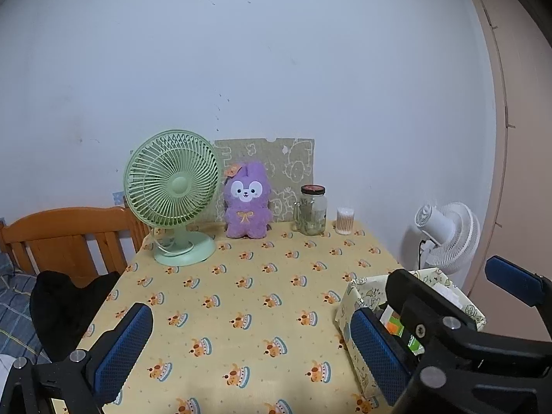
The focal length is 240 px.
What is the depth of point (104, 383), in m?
0.062
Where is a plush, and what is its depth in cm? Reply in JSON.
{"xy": [248, 208], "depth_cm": 68.3}
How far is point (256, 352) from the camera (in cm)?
34.6
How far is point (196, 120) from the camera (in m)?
0.667
